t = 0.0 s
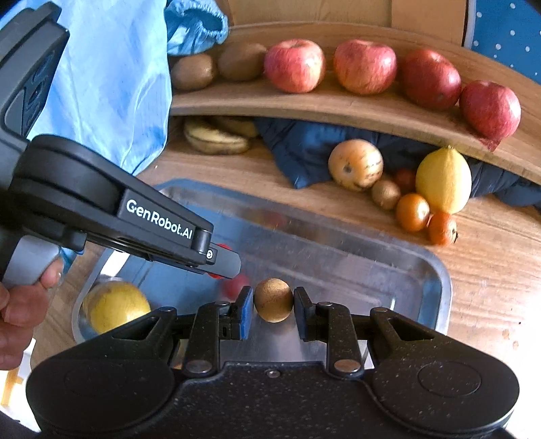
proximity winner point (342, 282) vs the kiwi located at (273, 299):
the kiwi located at (273, 299)
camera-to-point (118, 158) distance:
10.1 inches
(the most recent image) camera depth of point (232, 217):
9.3 inches
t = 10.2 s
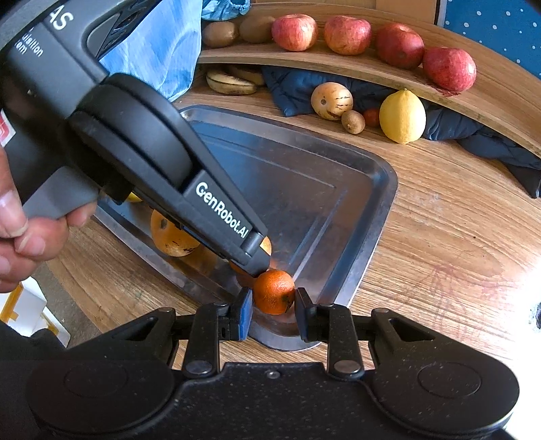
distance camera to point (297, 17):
9.5 inches
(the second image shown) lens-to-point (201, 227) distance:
3.0 inches
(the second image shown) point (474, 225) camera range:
7.7 inches
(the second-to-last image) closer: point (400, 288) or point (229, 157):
point (400, 288)
